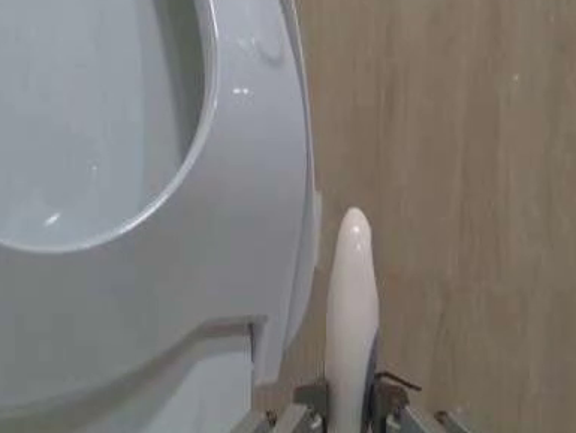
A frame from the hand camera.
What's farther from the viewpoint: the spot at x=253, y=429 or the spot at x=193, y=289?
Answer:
spot at x=193, y=289
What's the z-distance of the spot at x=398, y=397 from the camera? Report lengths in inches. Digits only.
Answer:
6.5
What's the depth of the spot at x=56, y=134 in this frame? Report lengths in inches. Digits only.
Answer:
12.7
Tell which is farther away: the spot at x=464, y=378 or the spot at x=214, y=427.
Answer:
spot at x=464, y=378
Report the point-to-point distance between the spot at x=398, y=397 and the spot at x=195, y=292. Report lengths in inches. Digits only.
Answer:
7.2
